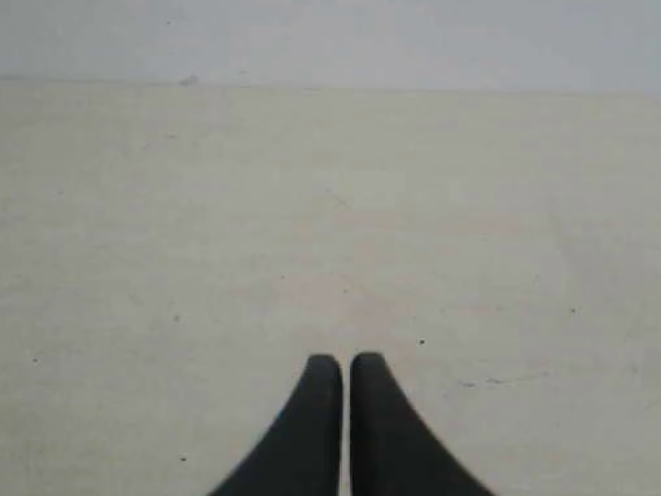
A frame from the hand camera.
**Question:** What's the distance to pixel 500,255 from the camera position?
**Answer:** Around 17.2 inches.

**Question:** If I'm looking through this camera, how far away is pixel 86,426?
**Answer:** Around 13.1 inches.

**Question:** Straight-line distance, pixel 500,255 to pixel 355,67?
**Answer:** Around 11.4 inches.

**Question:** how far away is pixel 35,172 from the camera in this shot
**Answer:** Around 21.2 inches.

